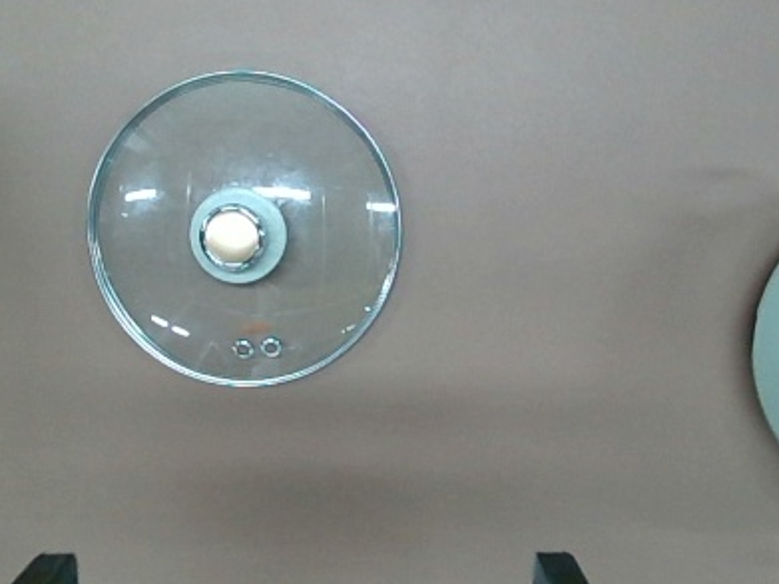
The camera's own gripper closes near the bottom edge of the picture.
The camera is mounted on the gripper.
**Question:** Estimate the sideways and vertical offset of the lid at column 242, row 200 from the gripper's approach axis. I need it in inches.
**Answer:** 2.9 in to the left; 3.3 in up.

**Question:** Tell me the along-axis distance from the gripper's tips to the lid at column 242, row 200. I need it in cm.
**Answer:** 40.3 cm.

